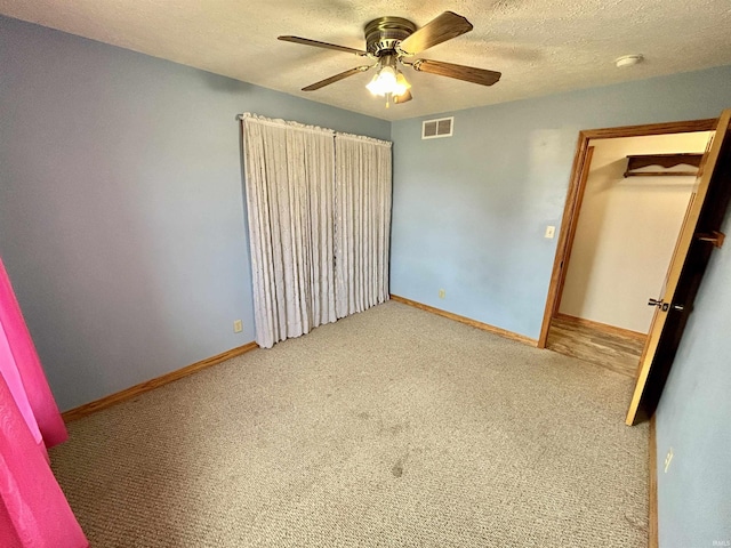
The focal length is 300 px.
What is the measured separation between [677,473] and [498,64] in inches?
91.9

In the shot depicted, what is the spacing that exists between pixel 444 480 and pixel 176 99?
2899 mm

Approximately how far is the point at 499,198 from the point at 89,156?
10.6 ft

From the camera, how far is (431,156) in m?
3.37

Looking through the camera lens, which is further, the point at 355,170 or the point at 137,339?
the point at 355,170

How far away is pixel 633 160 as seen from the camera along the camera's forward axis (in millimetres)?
3012

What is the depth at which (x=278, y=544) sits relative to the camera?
1.28 metres

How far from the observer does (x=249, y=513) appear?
1.40 m

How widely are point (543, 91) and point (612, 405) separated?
2.49 metres

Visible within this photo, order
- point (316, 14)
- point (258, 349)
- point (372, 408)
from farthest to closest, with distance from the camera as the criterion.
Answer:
point (258, 349), point (372, 408), point (316, 14)

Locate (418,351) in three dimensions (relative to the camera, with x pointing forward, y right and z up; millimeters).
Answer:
(2848, 508, -737)

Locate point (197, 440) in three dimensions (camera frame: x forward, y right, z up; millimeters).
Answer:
(1805, -1021, -1007)

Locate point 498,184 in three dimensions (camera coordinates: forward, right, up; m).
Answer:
(2.95, 1.32, 0.89)

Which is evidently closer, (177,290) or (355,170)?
(177,290)

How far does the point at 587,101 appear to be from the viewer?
2.36 metres

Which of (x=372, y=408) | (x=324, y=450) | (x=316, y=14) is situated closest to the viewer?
(x=316, y=14)

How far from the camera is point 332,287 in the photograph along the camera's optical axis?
11.0 feet

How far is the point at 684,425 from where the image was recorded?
4.35ft

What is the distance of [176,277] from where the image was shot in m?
2.26

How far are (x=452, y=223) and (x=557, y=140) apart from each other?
1187 mm

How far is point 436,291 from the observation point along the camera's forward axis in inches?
144

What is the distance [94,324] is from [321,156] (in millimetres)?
2214
